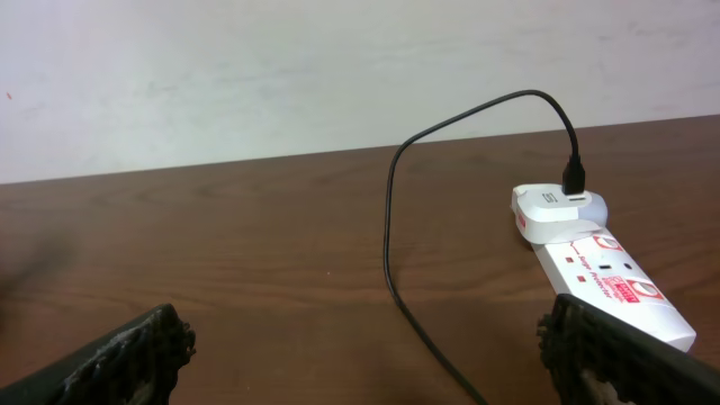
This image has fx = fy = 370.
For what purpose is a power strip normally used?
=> It is normally used to supply mains electricity to several devices at once.
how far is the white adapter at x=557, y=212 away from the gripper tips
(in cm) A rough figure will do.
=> Around 27 centimeters
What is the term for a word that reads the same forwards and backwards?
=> A palindrome
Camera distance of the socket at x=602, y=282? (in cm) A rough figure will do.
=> Around 27 centimeters
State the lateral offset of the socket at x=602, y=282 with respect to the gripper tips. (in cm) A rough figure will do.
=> Right 19 centimeters
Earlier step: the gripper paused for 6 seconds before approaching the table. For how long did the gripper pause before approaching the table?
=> 6 seconds
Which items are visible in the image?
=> A white power strip, a white plug-in adapter, a black cable, a brown wooden surface, a pale wall and two dark gripper fingers are visible.
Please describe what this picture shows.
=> Two dark gripper fingers face a brown wooden surface on which a white power strip holds a white adapter with a black cable plugged into it.
